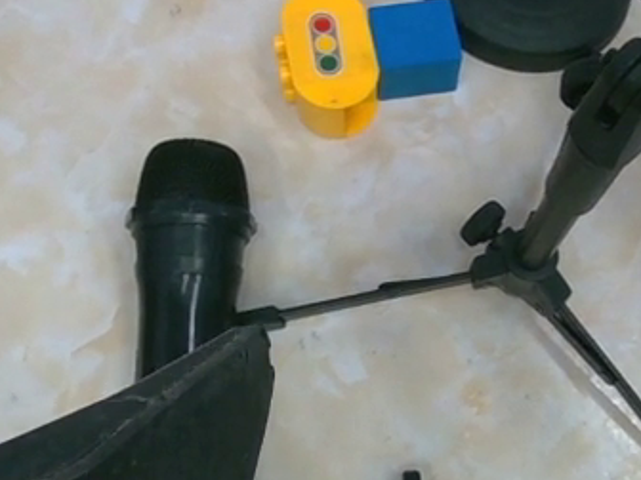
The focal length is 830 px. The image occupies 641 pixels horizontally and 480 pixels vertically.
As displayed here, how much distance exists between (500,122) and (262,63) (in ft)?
0.385

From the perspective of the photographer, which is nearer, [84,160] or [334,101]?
[334,101]

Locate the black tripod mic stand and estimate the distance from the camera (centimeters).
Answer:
(584, 172), 22.5 centimeters

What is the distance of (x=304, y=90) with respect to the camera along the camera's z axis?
0.367m

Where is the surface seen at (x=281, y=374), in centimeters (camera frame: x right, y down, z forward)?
(-1.5, 5.7, 36.1)

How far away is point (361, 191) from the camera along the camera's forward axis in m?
0.385

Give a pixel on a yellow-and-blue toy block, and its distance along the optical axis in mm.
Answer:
(365, 58), 370 mm

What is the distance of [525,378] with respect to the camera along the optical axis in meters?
0.353

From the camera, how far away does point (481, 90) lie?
0.398 m

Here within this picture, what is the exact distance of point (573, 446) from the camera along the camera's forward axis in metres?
0.343

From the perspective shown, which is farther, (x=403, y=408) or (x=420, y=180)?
(x=420, y=180)

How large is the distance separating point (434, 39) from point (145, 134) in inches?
5.44

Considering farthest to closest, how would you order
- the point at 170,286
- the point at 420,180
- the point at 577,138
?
the point at 420,180, the point at 170,286, the point at 577,138

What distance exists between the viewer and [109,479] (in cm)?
9.5

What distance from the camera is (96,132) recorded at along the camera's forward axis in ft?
1.314

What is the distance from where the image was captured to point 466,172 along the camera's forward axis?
38.5cm

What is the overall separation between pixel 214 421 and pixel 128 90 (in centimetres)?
30.5

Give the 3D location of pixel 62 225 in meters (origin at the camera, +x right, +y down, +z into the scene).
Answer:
(-0.109, -0.006, 0.387)

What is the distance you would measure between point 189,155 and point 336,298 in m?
0.087
